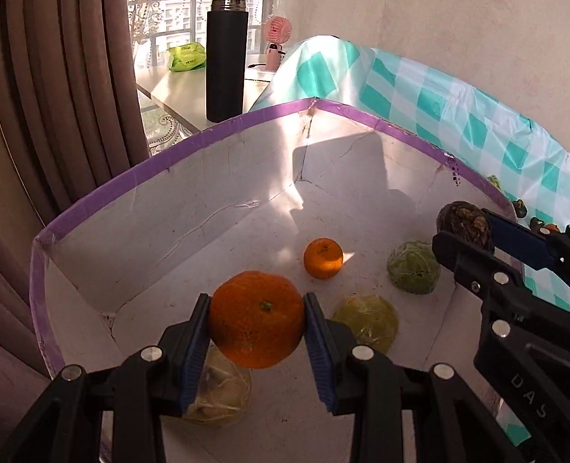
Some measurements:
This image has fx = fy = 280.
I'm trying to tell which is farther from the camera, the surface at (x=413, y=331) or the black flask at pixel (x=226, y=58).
The black flask at pixel (x=226, y=58).
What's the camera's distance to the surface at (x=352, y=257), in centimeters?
29 centimeters.
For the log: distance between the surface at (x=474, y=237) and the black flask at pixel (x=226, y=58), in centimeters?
41 centimeters.
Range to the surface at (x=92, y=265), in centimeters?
17 centimeters.
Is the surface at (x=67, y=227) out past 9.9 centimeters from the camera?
Yes.
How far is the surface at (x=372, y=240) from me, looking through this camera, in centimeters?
30 centimeters.
